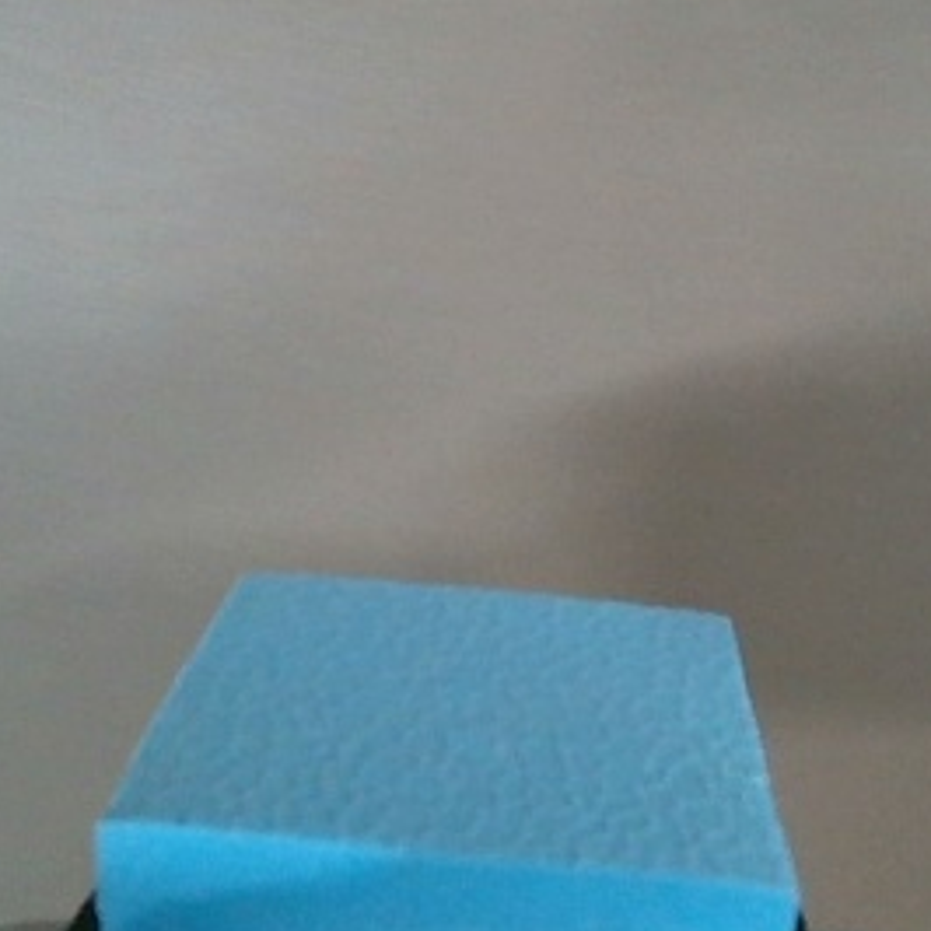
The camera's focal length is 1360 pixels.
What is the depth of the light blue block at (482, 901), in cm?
11.3
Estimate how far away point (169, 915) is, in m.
0.112
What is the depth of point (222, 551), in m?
0.241
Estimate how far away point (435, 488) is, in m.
0.236
